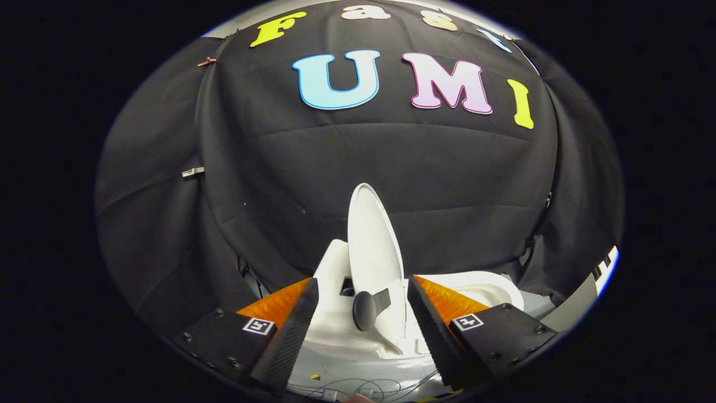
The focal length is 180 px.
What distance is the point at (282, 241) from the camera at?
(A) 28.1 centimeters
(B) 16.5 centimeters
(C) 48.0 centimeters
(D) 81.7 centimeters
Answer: (D)
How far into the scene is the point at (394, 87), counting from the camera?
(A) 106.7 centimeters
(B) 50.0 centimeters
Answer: (B)
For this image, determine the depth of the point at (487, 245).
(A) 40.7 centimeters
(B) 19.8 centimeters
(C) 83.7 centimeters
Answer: (C)
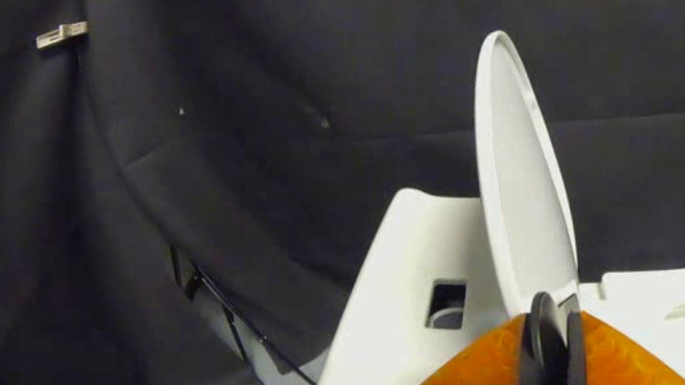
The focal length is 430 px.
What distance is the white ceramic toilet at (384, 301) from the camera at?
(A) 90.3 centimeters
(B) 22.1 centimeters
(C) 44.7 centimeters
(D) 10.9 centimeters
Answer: (C)
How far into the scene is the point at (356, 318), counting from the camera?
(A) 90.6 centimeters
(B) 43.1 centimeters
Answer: (B)
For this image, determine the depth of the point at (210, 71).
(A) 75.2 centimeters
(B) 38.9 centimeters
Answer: (A)
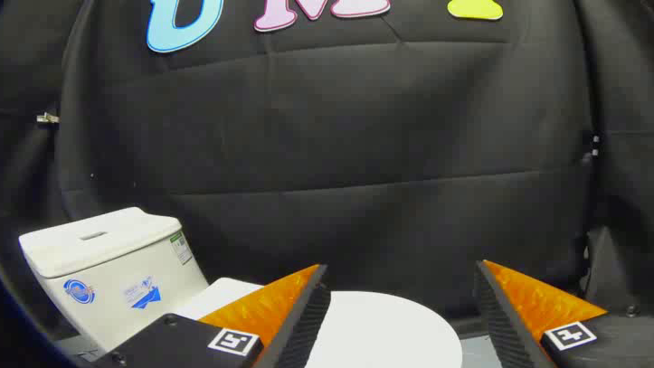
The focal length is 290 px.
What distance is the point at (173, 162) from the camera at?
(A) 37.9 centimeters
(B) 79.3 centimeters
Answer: (B)
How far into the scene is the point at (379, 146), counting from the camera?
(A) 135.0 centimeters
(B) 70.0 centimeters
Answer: (B)
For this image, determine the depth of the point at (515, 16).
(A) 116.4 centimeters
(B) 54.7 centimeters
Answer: (B)
